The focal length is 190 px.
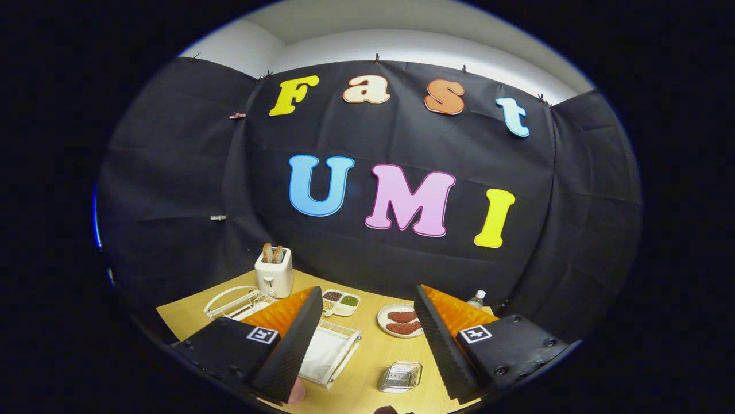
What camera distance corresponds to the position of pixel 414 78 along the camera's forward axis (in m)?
0.671

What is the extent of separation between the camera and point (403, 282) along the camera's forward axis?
0.799m

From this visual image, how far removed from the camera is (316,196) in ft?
2.733

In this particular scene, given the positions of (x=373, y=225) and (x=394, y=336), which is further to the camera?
(x=373, y=225)

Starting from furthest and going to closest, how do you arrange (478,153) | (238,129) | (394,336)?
(238,129)
(478,153)
(394,336)

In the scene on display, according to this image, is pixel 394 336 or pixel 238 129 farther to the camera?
pixel 238 129

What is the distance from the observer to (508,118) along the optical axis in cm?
62.9

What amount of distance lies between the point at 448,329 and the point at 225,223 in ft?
3.874

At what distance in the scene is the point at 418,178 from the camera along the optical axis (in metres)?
0.751

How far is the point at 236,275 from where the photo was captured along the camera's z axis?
2.859 ft

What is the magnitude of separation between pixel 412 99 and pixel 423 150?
296mm

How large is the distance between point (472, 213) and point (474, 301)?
1.372 ft

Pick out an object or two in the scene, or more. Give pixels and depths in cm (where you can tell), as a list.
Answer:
- table (371, 345): 42.7 cm
- plate (399, 321): 54.5 cm
- wire dish rack (229, 301)
- toaster (274, 272): 56.0 cm

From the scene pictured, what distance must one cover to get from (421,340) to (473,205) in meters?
0.630

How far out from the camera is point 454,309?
9.5 centimetres

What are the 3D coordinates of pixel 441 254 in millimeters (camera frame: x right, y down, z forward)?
(302, 199, 764)

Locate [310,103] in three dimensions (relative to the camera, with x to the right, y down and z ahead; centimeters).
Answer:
(-32.1, -65.6, 77.6)

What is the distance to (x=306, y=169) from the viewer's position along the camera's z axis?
2.701ft
